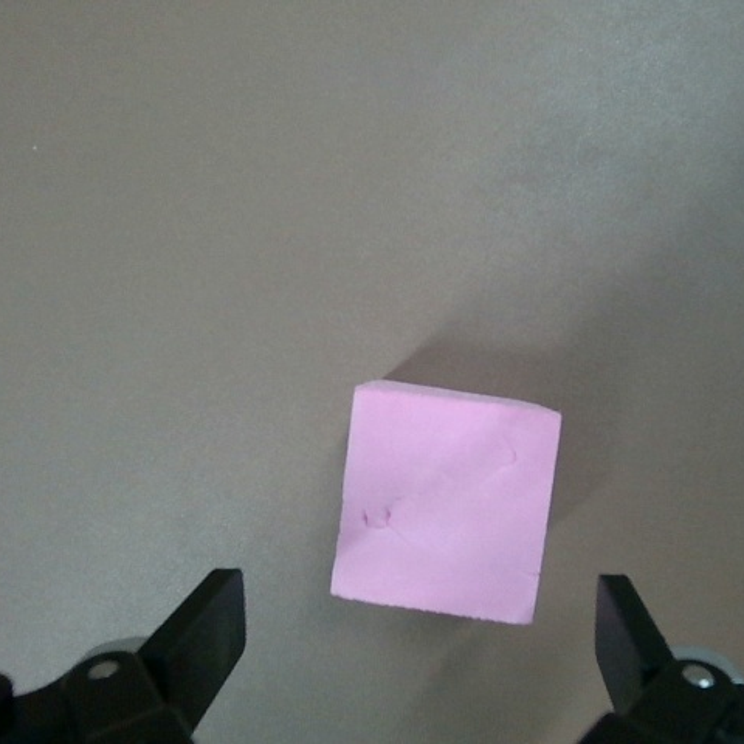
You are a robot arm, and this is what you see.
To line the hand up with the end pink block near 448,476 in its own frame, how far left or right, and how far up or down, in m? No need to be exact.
You'd move 0.01 m to the right and 0.03 m up.
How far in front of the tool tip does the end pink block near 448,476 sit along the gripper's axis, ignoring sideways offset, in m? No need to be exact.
0.01 m ahead.
